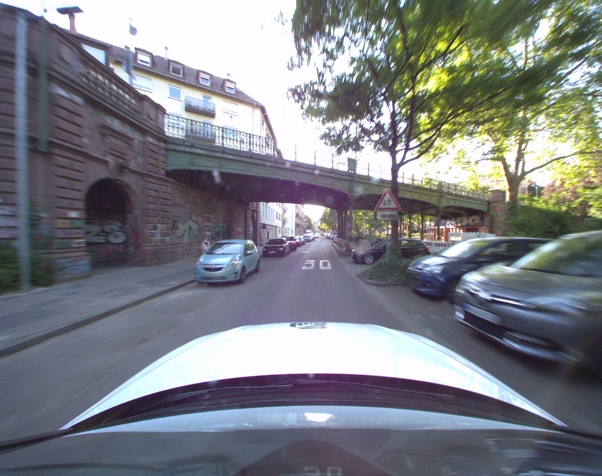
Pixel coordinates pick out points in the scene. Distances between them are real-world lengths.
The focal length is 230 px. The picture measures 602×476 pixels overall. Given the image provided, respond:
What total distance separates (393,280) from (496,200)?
34.4 meters

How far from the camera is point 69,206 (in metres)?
7.14

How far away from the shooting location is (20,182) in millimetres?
6261

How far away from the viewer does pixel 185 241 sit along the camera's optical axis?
13349 millimetres

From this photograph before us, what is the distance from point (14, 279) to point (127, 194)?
507 centimetres

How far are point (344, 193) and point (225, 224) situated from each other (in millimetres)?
10052

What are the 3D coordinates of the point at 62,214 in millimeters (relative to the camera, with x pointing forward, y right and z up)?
(6978, -7520, 681)

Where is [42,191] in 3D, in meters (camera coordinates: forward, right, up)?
(6.62, -7.73, 1.30)

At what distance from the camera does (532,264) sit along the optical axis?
330 cm

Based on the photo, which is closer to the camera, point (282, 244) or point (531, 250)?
point (531, 250)

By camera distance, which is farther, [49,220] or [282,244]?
[282,244]

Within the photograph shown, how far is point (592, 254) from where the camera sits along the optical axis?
3112 millimetres

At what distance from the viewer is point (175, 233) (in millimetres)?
12385

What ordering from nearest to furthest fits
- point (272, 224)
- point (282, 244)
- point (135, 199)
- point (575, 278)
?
1. point (575, 278)
2. point (135, 199)
3. point (282, 244)
4. point (272, 224)

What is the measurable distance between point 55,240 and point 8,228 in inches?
36.8

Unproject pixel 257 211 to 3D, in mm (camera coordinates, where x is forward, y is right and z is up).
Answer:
(27640, -5905, 3016)

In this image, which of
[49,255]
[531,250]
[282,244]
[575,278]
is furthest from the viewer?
[282,244]

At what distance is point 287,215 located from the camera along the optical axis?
6138 cm

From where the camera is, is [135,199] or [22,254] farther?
[135,199]

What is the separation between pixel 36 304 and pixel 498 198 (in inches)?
1667

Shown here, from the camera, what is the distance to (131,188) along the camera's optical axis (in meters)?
9.69

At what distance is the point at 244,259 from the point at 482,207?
117 ft

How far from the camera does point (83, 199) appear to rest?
7537 mm
